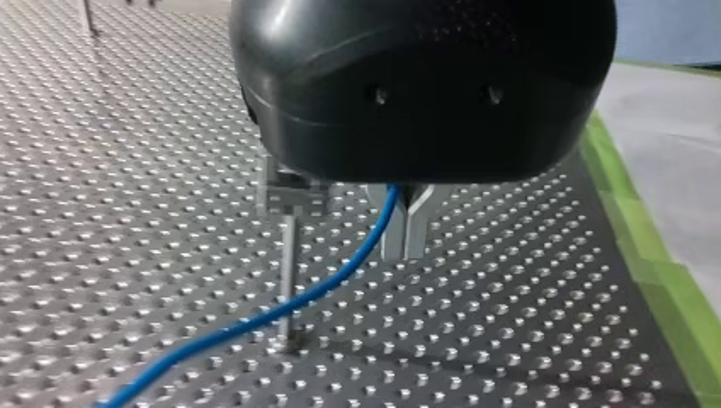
in the picture how much farther away the surface at (x=126, y=284) is than the clip post at pixel (x=289, y=223)
Answer in inches.
=> approximately 3.4 inches
From where this photo was taken, how far away is the surface at (x=619, y=203)? Answer in inches.
=> approximately 18.4 inches
I want to know how far the clip post at pixel (x=289, y=223) is from the surface at (x=526, y=320). Answer in inches.
=> approximately 7.5 inches
Camera-wise, the surface at (x=194, y=45) or the surface at (x=448, y=362), which is closer?
=> the surface at (x=448, y=362)
What distance is the surface at (x=526, y=320) from the camera at? Answer in inches.
=> approximately 13.8 inches
Camera-to-surface at (x=9, y=225) range? Answer in inches.
=> approximately 14.1 inches
Estimate the real-world distance between the surface at (x=619, y=203) and the surface at (x=448, y=362). Answer in inches.
=> approximately 10.1 inches
How far apart, point to point, are the surface at (x=194, y=45) and the surface at (x=9, y=225)? Answer in inches.
=> approximately 12.9 inches
